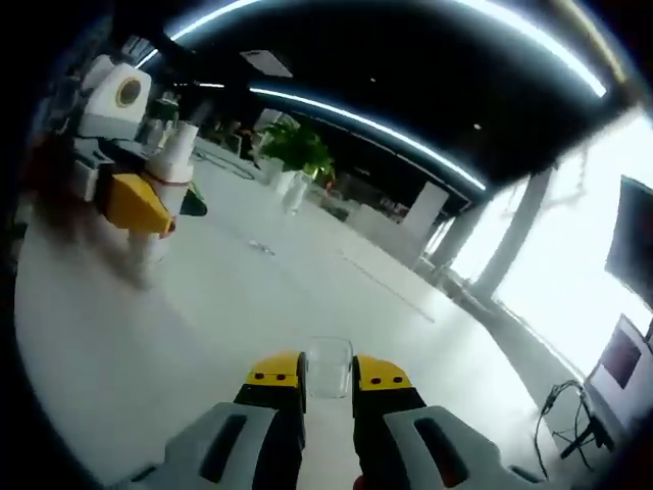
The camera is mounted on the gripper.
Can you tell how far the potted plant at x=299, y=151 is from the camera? About 80 centimeters.
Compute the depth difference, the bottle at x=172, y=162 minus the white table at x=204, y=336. About -3 centimeters.
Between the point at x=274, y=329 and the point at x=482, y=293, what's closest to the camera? The point at x=274, y=329.
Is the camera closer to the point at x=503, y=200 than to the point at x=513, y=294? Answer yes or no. No.
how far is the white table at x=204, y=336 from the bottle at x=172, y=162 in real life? About 11 centimeters.
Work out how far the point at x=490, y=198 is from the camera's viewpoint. About 345 centimeters.
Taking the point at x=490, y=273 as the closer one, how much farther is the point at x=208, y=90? About 161 centimeters.
